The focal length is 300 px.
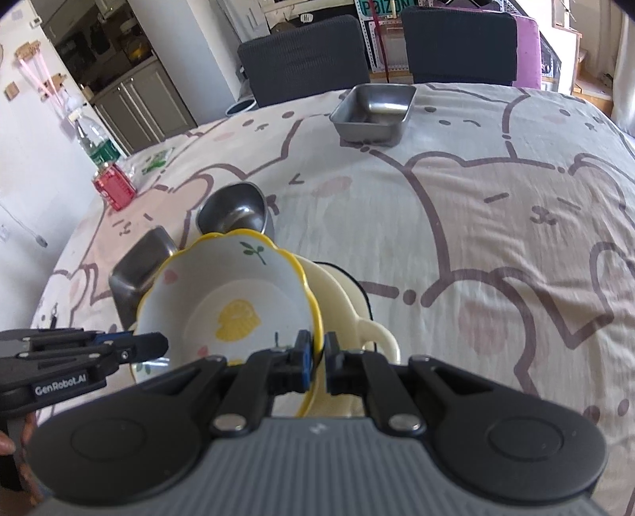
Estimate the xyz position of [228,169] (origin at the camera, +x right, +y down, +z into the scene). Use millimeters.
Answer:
(-146, -164, 450)

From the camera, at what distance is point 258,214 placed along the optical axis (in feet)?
1.131

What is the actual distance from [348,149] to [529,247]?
27.2 cm

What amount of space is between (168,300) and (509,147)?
435 mm

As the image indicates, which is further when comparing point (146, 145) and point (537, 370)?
point (146, 145)

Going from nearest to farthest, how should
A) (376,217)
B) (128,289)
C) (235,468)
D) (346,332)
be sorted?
(235,468)
(346,332)
(376,217)
(128,289)

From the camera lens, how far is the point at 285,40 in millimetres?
694

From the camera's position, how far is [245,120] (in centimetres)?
54.0

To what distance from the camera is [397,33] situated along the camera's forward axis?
1370 mm

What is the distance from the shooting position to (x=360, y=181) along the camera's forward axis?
35.0cm

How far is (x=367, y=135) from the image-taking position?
36.3cm

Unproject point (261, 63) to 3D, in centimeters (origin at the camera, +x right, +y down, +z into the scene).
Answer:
(-17.4, -64.9, 75.6)

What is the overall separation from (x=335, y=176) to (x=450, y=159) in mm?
154

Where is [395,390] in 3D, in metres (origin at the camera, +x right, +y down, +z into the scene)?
(0.020, 0.031, 0.069)

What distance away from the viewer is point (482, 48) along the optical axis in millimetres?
631

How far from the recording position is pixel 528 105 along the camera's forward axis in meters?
0.362

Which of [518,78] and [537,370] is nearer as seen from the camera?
[537,370]

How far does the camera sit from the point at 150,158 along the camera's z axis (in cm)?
59.3

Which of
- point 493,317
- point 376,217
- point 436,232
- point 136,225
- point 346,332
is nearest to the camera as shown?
point 346,332

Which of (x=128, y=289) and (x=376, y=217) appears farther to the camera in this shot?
(x=128, y=289)

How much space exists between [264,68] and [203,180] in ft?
1.907

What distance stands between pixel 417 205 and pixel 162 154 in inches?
22.64

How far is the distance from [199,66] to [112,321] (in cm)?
213.2
